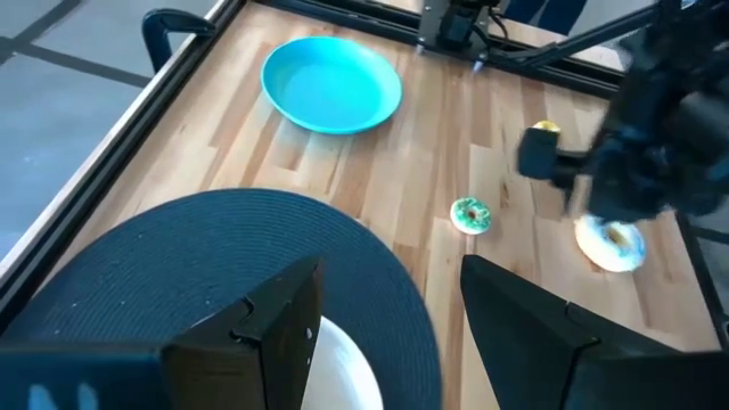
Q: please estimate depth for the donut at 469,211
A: Depth: 46.4cm.
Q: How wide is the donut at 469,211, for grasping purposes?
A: Something like 5.1cm.
